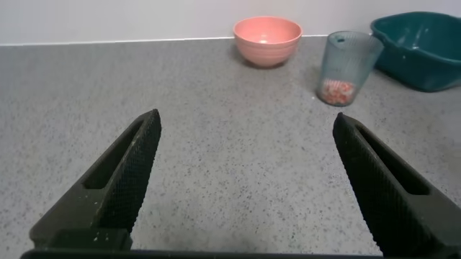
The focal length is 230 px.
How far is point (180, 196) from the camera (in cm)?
30.3
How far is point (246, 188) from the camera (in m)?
0.309
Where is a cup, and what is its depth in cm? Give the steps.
Position in the image: (346, 67)
Edge pixels: (342, 106), (357, 32)
Size in pixels = √((357 - 342)² + (106 - 32)²) = 76 px
Actual size ≈ 12.7 cm
Depth = focal length × actual size / size in pixels = 230 × 12.7 / 76 = 38.4 cm
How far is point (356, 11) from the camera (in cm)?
60.2
